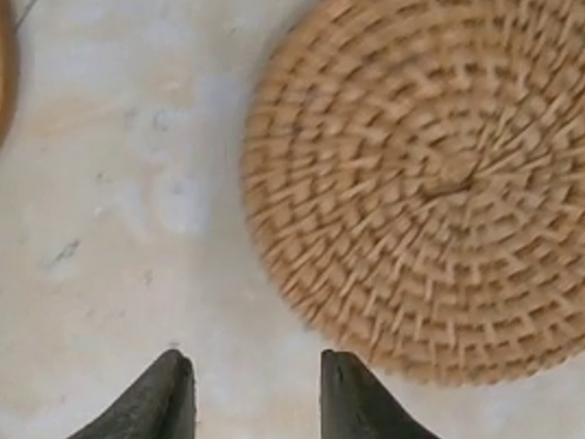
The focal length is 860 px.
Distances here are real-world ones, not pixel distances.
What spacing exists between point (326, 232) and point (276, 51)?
0.041 m

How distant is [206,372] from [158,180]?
0.160 ft

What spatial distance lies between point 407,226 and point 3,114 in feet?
0.305

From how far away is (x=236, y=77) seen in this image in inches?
7.46

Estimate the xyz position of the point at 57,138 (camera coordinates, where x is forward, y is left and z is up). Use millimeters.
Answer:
(194, 53, 18)

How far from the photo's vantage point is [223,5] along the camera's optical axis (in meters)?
0.186

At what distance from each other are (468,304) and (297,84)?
0.208 ft

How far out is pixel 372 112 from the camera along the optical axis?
7.29 inches

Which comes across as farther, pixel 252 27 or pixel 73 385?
pixel 73 385

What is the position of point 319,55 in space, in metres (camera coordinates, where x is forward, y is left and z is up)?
(0.182, -0.006, 0.034)

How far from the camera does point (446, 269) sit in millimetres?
194

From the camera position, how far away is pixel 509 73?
0.182 meters

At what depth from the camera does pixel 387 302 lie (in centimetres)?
19.7

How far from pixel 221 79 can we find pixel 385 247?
2.06 inches

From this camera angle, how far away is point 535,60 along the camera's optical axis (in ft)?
0.593

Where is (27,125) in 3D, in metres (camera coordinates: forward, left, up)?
(0.193, 0.060, 0.021)

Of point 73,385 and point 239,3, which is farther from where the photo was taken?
point 73,385

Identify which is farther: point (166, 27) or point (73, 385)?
point (73, 385)

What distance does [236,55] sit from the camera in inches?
7.41

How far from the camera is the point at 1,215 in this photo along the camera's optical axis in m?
0.199

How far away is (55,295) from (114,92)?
0.051 m
